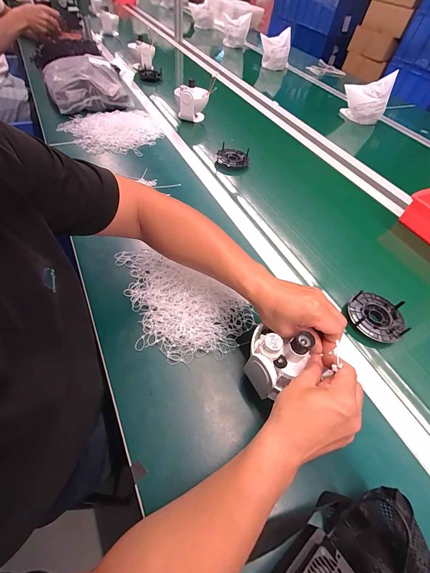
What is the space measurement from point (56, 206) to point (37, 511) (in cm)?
28.6

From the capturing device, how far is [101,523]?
713mm

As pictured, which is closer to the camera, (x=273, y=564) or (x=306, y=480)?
(x=273, y=564)

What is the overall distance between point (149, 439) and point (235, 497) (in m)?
0.150

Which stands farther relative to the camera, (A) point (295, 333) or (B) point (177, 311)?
(B) point (177, 311)

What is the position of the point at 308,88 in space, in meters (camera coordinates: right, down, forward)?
(0.486, -1.029, 1.334)

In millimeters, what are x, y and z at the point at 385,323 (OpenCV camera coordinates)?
(308, 68, 468)

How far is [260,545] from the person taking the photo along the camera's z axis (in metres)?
0.287

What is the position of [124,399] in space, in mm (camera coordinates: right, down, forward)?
(-128, 160, 366)

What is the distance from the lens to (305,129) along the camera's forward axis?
3.208 feet

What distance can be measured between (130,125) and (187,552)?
964 mm

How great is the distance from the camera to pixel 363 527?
0.289 metres

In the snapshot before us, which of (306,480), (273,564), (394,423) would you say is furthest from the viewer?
(394,423)

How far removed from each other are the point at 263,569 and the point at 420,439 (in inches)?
10.73

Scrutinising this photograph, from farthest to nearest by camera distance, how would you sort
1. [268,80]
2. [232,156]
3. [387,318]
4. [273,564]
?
[268,80] → [232,156] → [387,318] → [273,564]

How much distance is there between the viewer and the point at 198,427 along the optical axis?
359 mm

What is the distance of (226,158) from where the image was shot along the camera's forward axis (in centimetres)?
76.8

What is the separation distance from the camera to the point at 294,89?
4.522 feet

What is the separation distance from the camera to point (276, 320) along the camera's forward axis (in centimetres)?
33.4

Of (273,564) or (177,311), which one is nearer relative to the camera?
(273,564)

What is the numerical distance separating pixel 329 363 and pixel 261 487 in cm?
16.1

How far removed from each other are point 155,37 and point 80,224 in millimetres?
2248

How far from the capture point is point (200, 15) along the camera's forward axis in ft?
5.586
